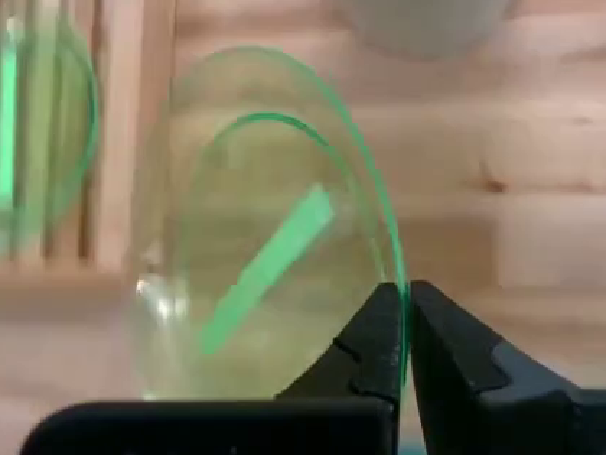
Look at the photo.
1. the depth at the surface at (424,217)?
~23.4 centimeters
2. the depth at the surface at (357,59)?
~25.2 centimeters
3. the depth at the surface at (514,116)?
~22.2 centimeters
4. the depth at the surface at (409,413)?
~22.9 centimeters
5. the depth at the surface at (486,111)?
~22.7 centimeters
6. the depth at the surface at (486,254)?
~22.2 centimeters
